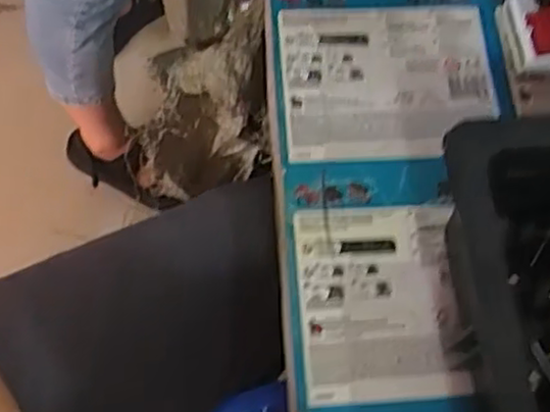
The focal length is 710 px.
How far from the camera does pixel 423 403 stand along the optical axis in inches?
14.72

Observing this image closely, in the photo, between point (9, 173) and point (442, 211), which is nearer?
point (442, 211)

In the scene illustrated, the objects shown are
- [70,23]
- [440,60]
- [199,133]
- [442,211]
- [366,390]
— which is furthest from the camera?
[199,133]

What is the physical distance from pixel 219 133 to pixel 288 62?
26.12 inches

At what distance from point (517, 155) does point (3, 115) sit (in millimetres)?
1059

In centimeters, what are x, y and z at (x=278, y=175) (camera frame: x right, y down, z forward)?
(0.2, -1.8, 42.6)

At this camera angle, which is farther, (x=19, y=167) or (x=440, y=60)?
(x=19, y=167)

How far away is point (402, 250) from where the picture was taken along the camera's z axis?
406mm

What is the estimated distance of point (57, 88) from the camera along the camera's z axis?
948 mm

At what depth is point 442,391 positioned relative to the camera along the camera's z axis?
37.6 cm

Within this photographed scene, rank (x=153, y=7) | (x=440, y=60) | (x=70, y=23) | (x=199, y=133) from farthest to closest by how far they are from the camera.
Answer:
(x=153, y=7), (x=199, y=133), (x=70, y=23), (x=440, y=60)

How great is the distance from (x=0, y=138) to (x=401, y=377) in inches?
39.87

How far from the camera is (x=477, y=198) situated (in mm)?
336

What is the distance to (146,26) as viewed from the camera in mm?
1275

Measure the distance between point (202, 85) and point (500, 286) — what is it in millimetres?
666

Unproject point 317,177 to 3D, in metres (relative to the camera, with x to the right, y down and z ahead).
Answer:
(0.025, -0.016, 0.419)

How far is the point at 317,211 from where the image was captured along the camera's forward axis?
1.352 ft

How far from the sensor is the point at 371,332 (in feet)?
1.267

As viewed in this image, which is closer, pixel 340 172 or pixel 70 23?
pixel 340 172

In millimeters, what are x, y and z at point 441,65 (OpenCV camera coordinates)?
(107, -90, 454)

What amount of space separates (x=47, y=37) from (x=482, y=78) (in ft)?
1.993

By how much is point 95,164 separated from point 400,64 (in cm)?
77.5

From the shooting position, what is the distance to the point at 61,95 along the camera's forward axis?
960 millimetres
